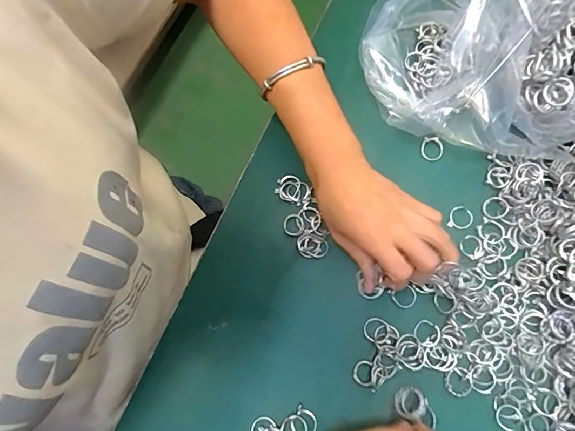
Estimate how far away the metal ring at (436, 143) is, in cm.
39.4
